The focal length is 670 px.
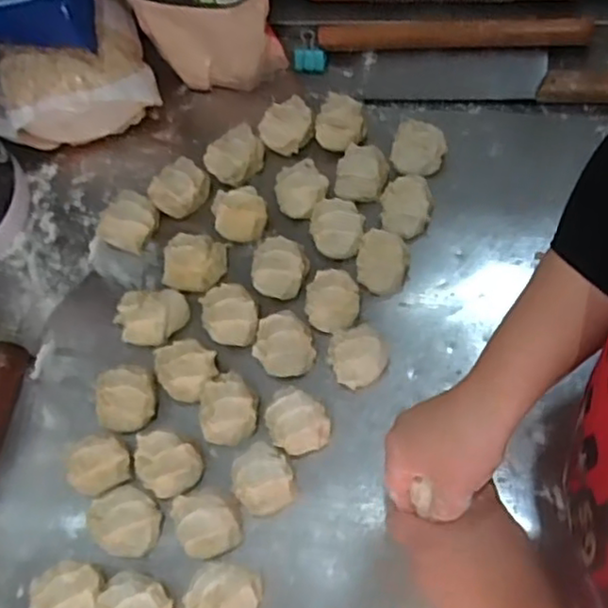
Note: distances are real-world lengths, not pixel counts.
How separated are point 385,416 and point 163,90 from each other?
1.517 feet

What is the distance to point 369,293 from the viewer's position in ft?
2.108

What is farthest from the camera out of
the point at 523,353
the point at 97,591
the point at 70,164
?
the point at 70,164

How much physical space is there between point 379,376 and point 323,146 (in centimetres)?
27.1

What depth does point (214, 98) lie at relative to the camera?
2.676 feet

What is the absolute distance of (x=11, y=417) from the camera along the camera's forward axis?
67.5cm

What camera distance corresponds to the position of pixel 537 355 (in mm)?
380

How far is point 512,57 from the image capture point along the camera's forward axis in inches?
29.05

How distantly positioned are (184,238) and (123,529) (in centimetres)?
27.7

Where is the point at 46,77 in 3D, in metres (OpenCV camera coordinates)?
(-0.241, -0.220, 0.743)

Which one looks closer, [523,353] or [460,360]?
[523,353]

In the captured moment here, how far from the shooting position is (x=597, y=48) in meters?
0.724

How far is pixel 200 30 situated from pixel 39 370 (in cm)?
37.9

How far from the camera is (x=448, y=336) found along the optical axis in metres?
0.614

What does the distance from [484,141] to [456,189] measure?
0.225 feet

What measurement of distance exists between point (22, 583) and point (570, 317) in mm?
519

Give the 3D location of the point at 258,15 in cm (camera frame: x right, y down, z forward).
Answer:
(-3.5, -29.0, 72.3)

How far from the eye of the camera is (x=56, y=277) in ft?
2.451

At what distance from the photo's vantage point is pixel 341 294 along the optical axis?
62.5 centimetres

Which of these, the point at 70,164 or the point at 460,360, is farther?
the point at 70,164

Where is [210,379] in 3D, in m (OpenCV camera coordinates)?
(-0.075, 0.071, 0.620)

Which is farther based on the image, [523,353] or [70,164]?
[70,164]

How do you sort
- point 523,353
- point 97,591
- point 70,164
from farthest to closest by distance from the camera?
point 70,164 > point 97,591 > point 523,353
